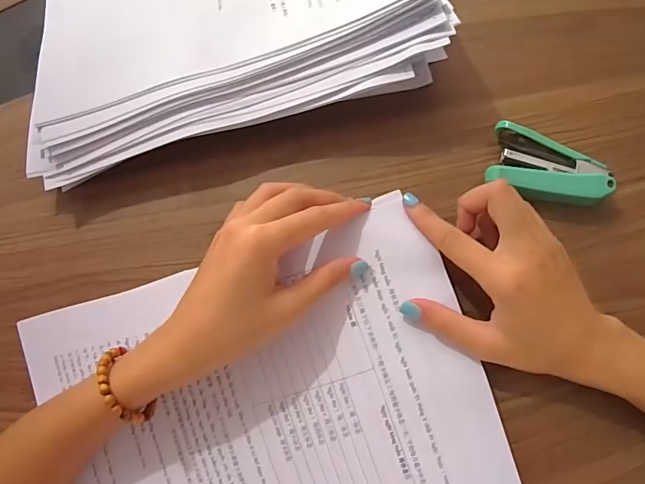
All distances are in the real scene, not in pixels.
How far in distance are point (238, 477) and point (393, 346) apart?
12.5 centimetres

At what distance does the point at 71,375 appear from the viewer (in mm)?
279

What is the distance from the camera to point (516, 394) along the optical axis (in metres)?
0.266

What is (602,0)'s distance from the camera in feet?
1.039

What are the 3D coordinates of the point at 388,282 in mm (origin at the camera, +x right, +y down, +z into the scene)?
(39, 25, 277)

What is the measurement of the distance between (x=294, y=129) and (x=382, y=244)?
10.9cm

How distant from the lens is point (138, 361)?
0.241 m

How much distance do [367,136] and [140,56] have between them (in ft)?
0.576

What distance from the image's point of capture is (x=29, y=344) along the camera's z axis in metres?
0.286

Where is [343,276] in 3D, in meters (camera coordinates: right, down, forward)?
(0.012, 0.020, 0.265)

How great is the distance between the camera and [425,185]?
0.302 metres

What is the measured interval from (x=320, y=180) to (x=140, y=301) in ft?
0.478

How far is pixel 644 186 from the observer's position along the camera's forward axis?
28.3 centimetres

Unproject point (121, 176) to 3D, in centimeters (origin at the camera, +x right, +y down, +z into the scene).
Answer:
(-15.2, -4.6, 32.6)

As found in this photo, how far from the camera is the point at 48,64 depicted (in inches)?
12.21

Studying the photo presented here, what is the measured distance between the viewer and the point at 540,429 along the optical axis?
25.8cm

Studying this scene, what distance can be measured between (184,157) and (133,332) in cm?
13.0

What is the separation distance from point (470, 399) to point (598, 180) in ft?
0.540
